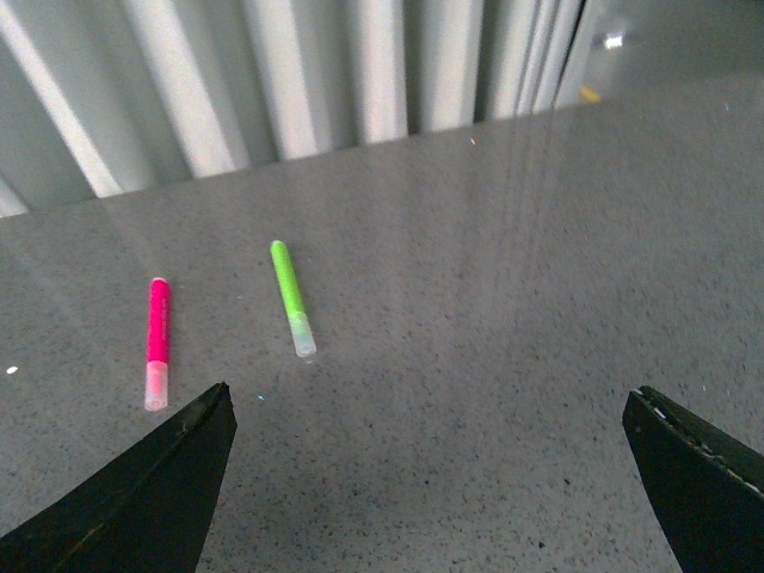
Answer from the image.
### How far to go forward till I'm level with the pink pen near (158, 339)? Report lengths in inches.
9.4 inches.

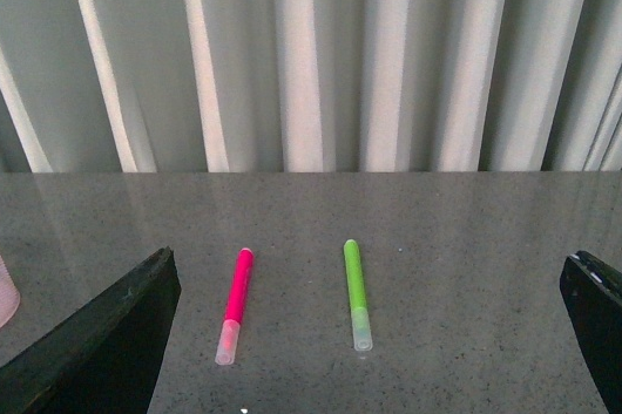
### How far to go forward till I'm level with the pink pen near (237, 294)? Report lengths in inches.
9.6 inches.

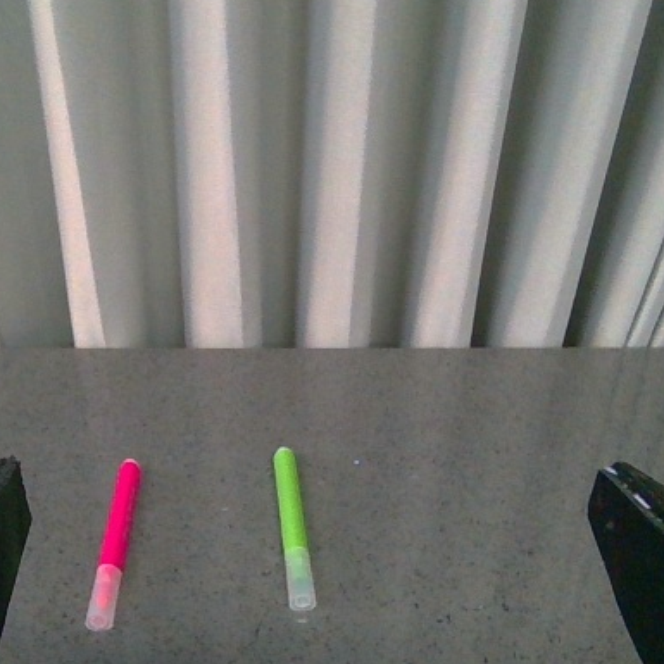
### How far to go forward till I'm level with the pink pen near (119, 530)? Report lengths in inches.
9.6 inches.

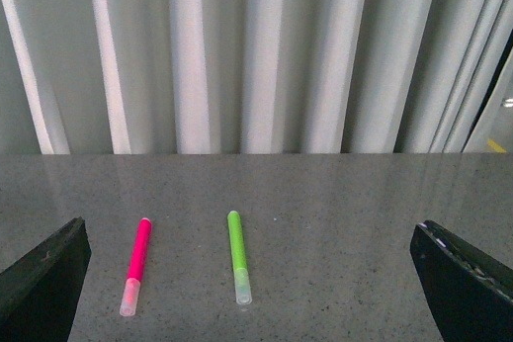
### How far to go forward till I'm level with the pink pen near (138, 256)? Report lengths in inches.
9.7 inches.

